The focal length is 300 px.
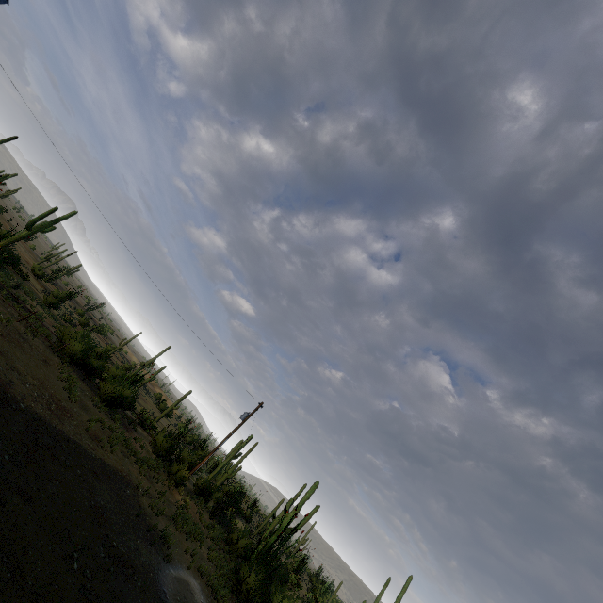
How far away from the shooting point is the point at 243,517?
45.7 meters

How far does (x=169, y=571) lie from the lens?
36.4 feet

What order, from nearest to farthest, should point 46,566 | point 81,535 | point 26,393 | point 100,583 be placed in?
point 46,566 < point 100,583 < point 81,535 < point 26,393

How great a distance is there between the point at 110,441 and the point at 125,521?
5.79 meters

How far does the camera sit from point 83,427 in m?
14.0

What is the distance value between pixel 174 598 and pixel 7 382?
916cm

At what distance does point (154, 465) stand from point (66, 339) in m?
10.1

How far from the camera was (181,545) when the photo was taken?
1431 centimetres

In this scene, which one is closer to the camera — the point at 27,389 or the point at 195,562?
the point at 27,389

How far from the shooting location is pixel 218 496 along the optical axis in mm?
25109

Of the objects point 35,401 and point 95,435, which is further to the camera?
point 95,435

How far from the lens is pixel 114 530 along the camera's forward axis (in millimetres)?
9484

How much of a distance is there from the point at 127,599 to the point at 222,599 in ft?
27.5

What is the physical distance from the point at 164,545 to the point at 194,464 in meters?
13.7

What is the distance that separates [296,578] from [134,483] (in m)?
38.0

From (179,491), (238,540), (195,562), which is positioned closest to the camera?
(195,562)

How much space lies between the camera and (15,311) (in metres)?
17.1

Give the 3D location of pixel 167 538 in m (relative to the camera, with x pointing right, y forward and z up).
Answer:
(-5.70, 12.80, -10.06)

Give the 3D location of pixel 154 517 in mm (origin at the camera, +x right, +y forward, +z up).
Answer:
(-6704, 13797, -9895)

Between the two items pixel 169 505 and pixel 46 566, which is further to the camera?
pixel 169 505

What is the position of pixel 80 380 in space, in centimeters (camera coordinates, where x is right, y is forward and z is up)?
(-1363, 1859, -485)

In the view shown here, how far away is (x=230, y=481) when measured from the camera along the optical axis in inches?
3073

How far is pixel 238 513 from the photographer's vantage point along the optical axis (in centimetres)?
4506
